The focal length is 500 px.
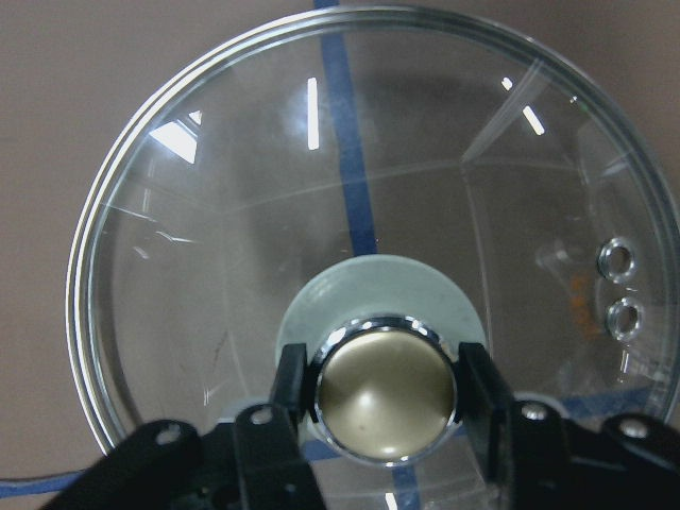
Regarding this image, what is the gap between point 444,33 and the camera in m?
0.199

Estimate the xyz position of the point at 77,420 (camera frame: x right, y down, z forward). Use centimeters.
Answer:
(-12.3, 7.6, 22.5)

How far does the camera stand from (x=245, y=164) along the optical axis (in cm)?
20.7

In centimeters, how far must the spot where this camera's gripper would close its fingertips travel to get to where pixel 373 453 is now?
2.7

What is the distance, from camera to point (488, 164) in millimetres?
207

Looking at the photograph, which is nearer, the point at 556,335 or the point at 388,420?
the point at 388,420

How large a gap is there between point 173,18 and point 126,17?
19 mm

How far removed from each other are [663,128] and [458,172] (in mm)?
87

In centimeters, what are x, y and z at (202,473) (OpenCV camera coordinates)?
(-3.0, 4.4, 10.0)

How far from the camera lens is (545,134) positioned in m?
0.204

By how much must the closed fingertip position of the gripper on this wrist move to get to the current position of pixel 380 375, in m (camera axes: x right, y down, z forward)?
(-0.003, -0.005, -0.022)

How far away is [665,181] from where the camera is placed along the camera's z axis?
19.4 centimetres

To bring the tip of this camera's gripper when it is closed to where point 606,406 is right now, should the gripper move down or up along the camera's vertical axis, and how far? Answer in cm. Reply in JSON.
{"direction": "down", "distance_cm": 2.8}

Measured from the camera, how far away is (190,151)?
0.206 meters

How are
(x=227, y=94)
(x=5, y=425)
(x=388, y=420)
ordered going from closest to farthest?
1. (x=388, y=420)
2. (x=227, y=94)
3. (x=5, y=425)

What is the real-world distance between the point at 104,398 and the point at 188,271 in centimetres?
6.5

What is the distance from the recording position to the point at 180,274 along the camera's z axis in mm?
213

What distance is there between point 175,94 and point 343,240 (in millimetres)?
91

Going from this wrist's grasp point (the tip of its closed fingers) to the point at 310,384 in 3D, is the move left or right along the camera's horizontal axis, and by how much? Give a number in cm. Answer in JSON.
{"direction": "left", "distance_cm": 2.2}

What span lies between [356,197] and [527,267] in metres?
0.078

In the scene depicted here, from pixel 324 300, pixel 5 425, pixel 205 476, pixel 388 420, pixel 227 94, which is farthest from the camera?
pixel 5 425

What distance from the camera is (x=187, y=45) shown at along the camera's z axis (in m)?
0.204

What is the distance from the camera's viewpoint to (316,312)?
0.524ft

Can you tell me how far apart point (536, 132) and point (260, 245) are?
124 mm

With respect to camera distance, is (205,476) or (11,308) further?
(11,308)

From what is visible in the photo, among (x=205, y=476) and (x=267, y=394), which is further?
(x=267, y=394)

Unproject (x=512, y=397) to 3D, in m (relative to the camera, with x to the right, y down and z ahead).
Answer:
(0.040, 0.035, 0.120)
